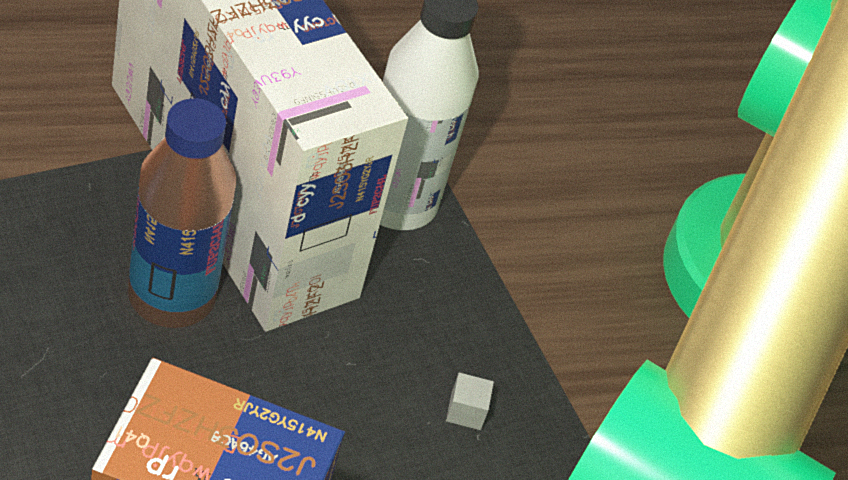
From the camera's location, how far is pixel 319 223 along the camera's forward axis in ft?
3.26

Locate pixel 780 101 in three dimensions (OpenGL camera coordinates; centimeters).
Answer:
(19.1, 7.4, -99.0)

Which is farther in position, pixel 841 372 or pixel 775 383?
pixel 841 372

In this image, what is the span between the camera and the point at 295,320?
1060 mm

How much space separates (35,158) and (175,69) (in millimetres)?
115

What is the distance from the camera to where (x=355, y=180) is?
3.217 feet

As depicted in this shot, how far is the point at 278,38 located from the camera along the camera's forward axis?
3.211ft

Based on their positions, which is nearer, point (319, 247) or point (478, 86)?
point (319, 247)

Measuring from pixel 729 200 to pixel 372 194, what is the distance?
0.26m

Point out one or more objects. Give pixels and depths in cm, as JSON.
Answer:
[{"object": "cube", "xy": [469, 401], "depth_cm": 102.5}, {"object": "box", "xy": [278, 136], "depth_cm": 95.4}]

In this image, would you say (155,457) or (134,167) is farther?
(134,167)

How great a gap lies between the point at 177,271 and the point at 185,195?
0.195ft

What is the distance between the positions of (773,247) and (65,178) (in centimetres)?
44.5

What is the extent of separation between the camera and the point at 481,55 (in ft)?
4.03

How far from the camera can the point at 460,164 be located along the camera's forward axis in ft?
3.82

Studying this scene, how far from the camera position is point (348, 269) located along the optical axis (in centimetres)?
104.8

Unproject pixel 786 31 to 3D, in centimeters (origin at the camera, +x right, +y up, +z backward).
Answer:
(19.2, 11.0, -97.8)

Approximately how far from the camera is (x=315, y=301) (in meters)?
1.06
